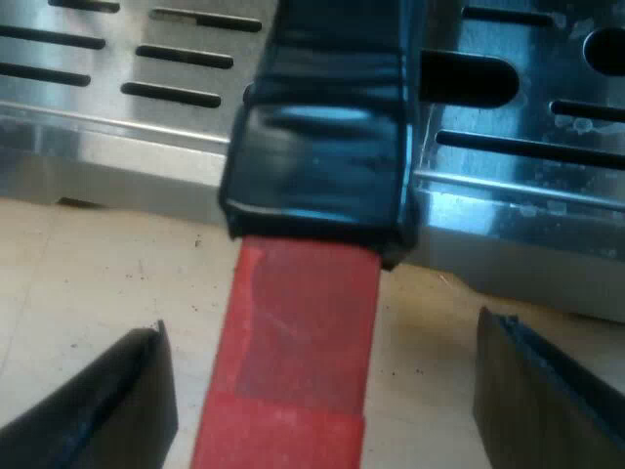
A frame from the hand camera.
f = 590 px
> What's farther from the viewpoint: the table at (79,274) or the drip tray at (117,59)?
table
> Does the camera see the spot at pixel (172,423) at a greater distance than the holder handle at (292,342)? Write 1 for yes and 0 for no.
1
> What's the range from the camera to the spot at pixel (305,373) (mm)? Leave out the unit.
78
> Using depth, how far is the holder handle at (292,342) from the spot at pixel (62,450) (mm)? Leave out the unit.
32
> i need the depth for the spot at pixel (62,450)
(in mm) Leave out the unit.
77
